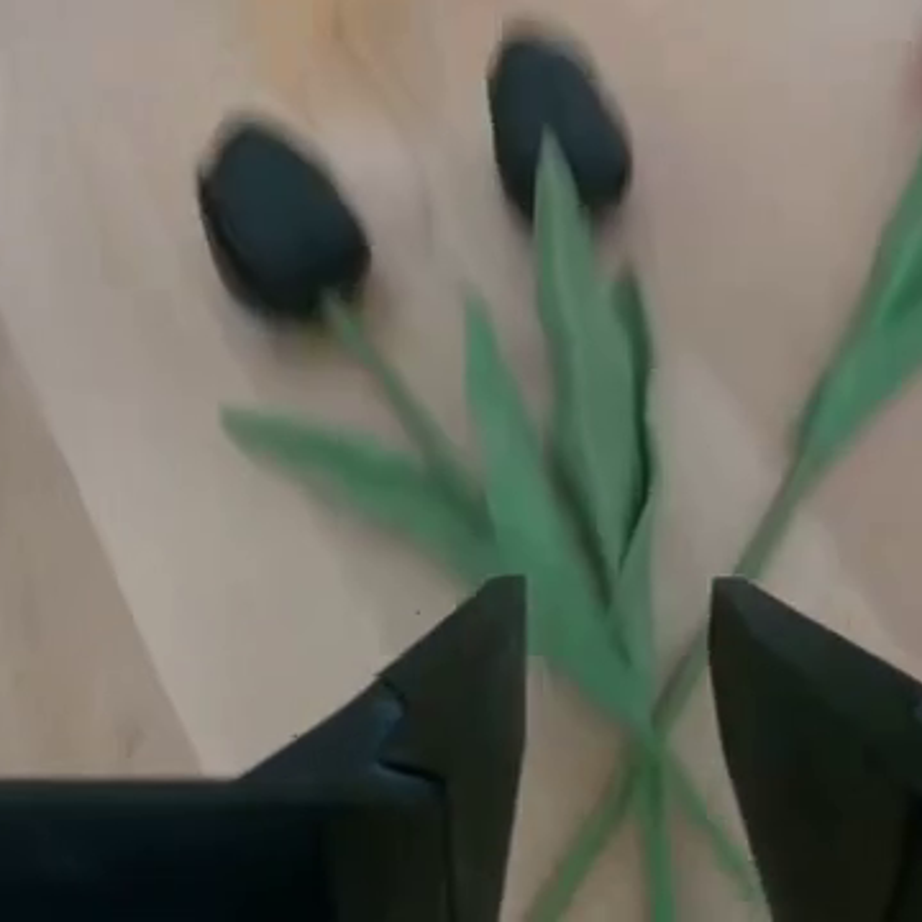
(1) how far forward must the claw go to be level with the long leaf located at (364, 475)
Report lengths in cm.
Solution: Approximately 8.1 cm.
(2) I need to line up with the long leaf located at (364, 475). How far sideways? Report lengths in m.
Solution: 0.053 m left, roughly.
